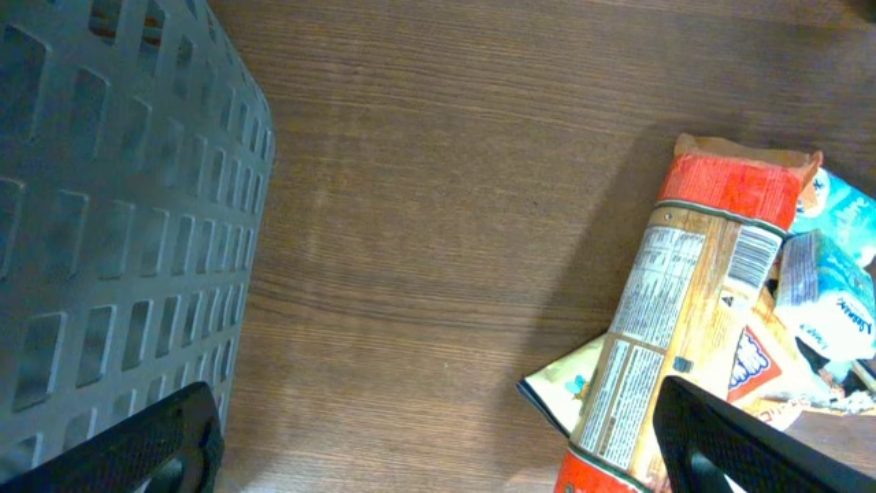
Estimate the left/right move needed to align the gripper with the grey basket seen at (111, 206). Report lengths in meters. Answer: 0.115 left
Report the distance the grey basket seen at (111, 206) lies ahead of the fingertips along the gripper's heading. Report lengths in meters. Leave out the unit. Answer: 0.075
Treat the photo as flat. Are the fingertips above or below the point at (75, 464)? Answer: above
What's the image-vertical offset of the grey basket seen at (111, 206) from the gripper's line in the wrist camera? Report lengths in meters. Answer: 0.017 up
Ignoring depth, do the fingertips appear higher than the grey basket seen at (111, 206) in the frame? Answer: no
